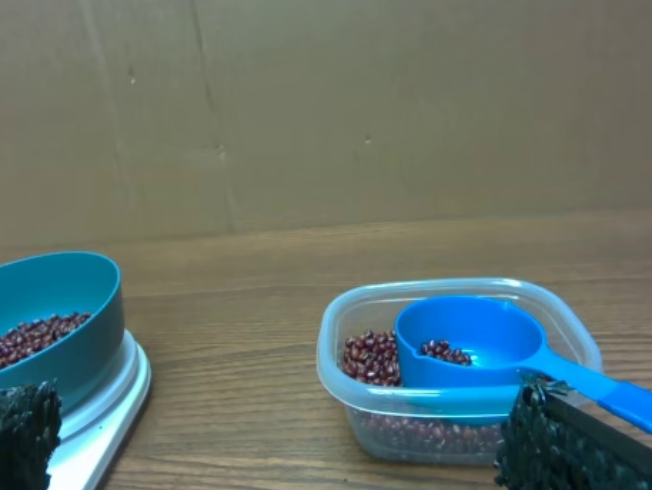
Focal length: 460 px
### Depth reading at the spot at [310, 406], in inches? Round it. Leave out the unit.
14

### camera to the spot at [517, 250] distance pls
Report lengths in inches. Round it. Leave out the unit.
21

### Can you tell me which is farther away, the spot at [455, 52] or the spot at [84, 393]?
spot at [455, 52]

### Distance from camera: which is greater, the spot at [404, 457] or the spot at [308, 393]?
spot at [308, 393]

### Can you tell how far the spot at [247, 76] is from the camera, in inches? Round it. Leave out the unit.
22

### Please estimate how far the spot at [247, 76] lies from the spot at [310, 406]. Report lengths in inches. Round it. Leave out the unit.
16

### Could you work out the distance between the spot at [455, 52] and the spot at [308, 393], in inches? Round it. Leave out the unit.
16

